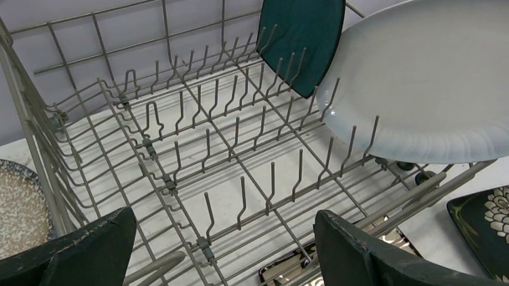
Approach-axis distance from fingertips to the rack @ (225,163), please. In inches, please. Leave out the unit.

11

